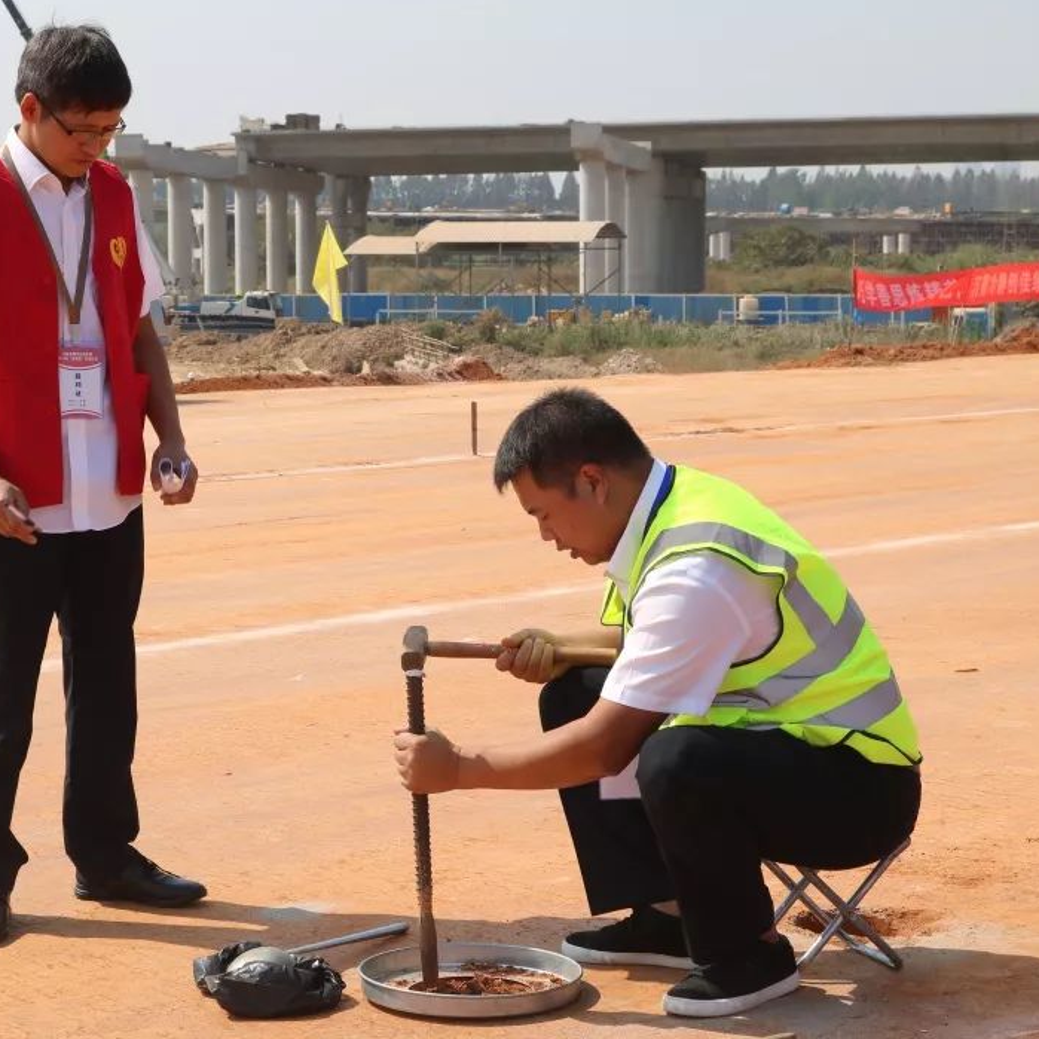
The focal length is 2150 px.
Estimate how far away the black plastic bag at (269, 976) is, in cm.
468.4
